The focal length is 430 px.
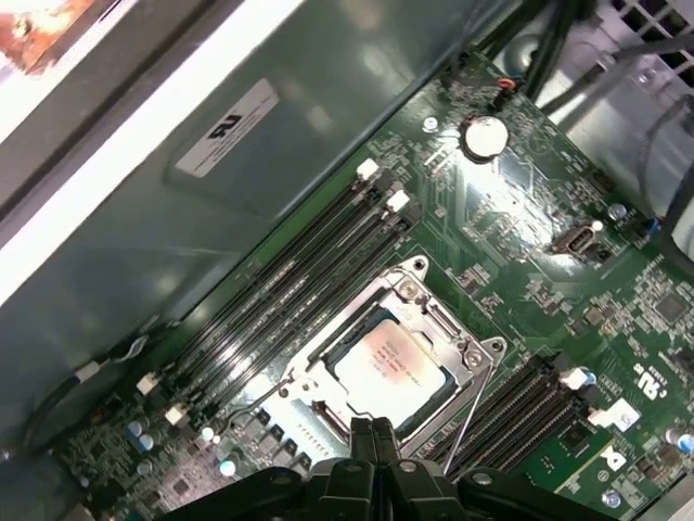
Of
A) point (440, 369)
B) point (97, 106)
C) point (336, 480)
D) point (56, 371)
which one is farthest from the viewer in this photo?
point (440, 369)

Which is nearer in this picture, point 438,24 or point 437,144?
point 438,24

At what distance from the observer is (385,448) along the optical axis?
12.5 centimetres

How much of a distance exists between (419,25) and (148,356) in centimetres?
19.7

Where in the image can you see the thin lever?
[465, 424]

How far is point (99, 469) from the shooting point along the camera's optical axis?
8.83 inches

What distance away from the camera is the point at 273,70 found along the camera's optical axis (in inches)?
3.96

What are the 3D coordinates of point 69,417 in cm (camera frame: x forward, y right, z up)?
(20.6, -13.5, -7.3)

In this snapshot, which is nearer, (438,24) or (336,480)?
(336,480)

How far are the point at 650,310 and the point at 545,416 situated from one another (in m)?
0.073

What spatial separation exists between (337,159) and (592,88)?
0.141 meters

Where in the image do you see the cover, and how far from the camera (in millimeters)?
(393,367), 207 millimeters

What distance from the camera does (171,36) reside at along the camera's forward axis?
0.067 meters

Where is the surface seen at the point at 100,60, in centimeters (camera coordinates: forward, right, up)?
(6.8, -3.9, 3.3)

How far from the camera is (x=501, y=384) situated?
21.0 cm

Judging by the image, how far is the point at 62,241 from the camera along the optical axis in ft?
0.230

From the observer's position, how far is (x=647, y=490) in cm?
20.8

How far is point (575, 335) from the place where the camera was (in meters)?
0.209

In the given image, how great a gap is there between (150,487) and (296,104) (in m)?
0.210
